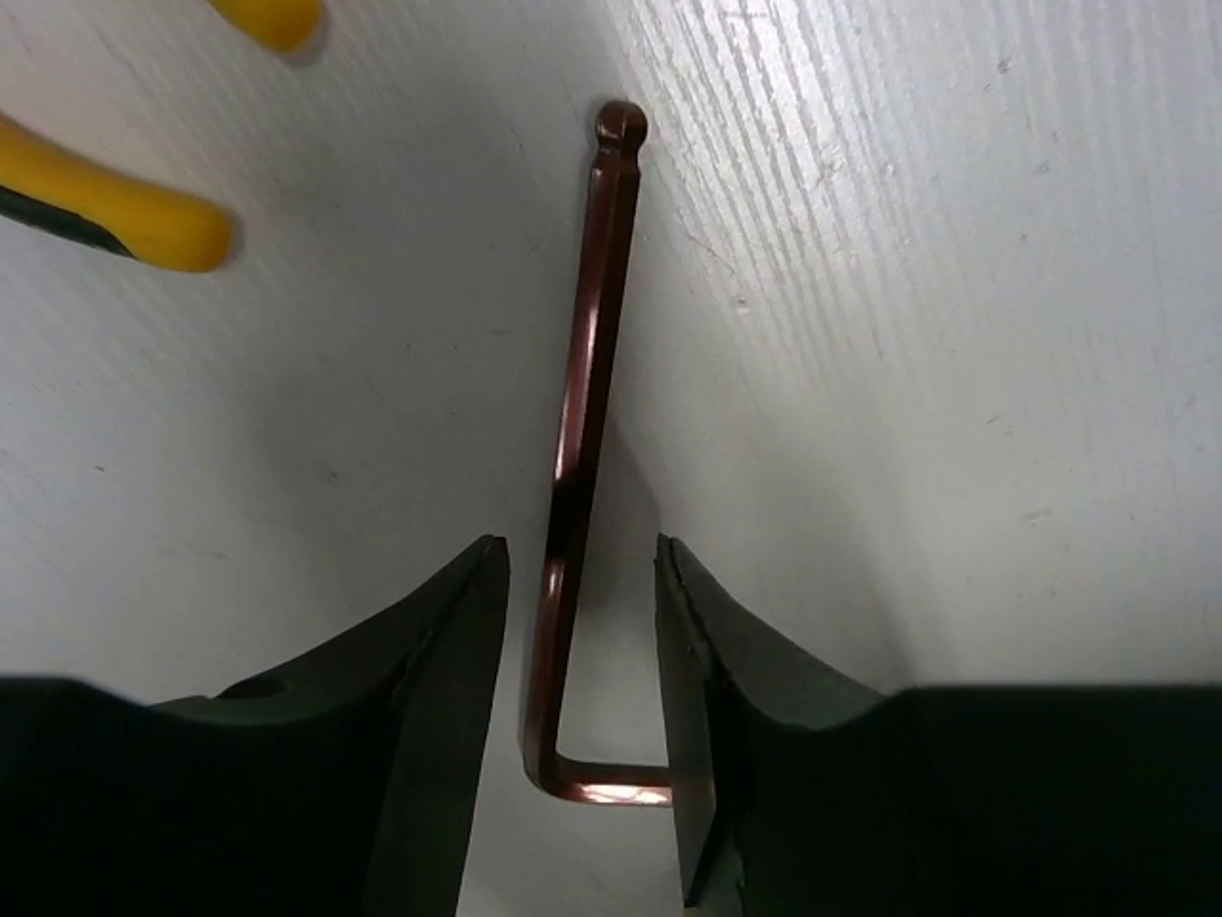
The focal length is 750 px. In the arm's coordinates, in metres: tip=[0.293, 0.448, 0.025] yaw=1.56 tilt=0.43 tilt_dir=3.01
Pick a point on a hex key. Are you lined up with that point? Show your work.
Hex key: at (579, 782)
Spot straight below the gripper: (579, 540)
Error right in the image ≈ -0.001 m
Error up in the image ≈ -0.074 m
Image right, in the arm's axes = (cos(yaw), sin(yaw)) = (cos(1.56), sin(1.56)) = (0.011, 1.000)
Image up, in the arm's axes = (-sin(yaw), cos(yaw)) = (-1.000, 0.011)
Move = error right × image right + error up × image up = -0.001 × (0.011, 1.000) + (-0.074) × (-1.000, 0.011) = (0.074, -0.002) m
New position = tip + move = (0.293, 0.448) + (0.074, -0.002) = (0.367, 0.446) m
Length of the move = √(0.074² + (-0.002)²) = 0.074 m
Lined up (within 0.02 m)? 0.074 ≥ 0.02, so no
